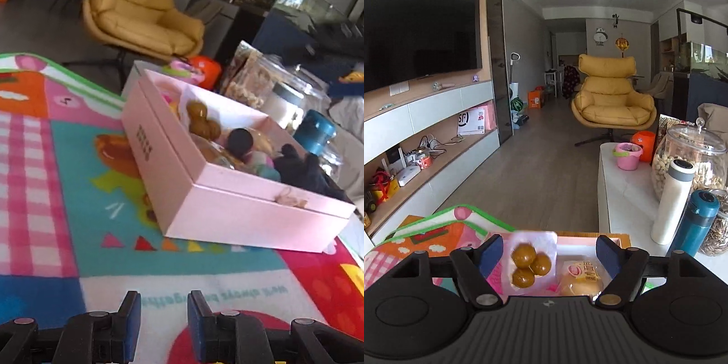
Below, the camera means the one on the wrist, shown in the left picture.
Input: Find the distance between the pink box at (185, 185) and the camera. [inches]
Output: 9.2 in.
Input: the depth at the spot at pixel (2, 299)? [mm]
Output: 148 mm.
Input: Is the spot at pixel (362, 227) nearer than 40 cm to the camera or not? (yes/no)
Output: No.
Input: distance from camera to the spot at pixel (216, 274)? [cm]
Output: 24.3 cm.
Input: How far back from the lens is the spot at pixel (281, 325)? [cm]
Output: 22.7 cm.
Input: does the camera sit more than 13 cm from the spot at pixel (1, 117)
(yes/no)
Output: Yes.
